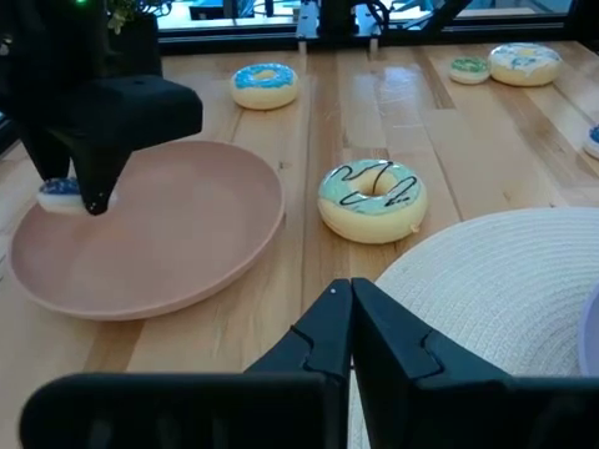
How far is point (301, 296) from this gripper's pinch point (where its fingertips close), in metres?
0.162

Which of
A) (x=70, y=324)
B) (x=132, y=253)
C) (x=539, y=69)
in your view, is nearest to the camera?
(x=70, y=324)

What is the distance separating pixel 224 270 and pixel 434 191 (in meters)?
0.190

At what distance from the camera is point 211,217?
1.075 ft

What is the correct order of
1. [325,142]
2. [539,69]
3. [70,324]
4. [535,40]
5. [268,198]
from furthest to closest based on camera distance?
[535,40]
[539,69]
[325,142]
[268,198]
[70,324]

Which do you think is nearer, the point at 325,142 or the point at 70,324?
the point at 70,324

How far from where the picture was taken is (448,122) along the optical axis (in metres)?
0.436

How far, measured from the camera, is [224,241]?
305 mm

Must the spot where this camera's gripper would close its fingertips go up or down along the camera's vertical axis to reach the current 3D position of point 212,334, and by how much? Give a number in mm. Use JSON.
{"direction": "down", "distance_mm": 47}

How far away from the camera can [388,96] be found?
49.6 centimetres

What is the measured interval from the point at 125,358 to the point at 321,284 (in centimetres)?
12.8

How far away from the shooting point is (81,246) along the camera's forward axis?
303 millimetres

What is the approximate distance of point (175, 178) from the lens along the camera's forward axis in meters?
0.367

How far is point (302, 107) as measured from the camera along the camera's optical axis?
0.486 metres

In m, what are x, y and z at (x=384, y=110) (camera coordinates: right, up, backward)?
(0.099, 0.132, -0.467)

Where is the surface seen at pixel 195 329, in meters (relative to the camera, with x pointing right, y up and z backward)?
(-0.065, -0.066, -0.253)

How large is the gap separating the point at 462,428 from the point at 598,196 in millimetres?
368

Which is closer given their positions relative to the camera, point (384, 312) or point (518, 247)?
point (384, 312)

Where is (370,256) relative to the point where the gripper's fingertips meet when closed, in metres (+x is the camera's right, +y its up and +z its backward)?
(0.036, -0.003, -0.183)

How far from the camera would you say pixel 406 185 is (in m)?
0.302

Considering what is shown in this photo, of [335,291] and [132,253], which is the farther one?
[132,253]

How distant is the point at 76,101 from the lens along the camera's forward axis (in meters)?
0.224

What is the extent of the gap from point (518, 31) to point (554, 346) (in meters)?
0.568

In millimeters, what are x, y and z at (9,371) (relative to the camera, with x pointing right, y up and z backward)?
(-169, -85, -240)

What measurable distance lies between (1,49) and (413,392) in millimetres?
242

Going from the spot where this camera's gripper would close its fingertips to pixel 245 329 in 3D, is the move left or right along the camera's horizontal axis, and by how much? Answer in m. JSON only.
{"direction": "left", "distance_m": 0.048}

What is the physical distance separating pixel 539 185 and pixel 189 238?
0.298 metres
